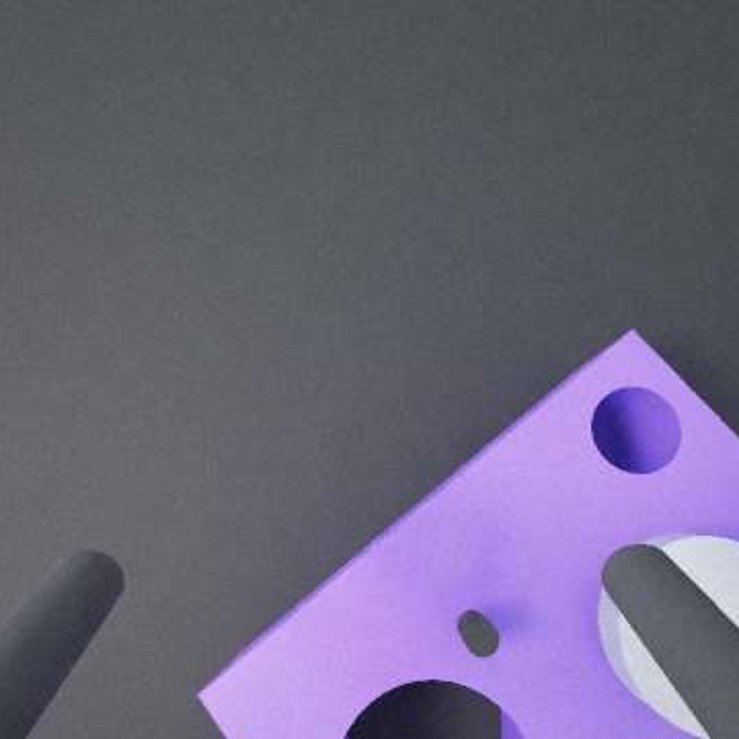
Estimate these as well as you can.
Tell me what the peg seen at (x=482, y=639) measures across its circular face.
8 millimeters.
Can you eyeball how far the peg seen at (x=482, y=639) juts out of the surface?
17 millimeters.
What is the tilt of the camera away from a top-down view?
13 deg.
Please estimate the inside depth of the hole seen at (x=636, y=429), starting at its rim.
47 millimeters.
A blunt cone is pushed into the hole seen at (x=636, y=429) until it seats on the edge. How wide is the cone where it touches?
25 millimeters.
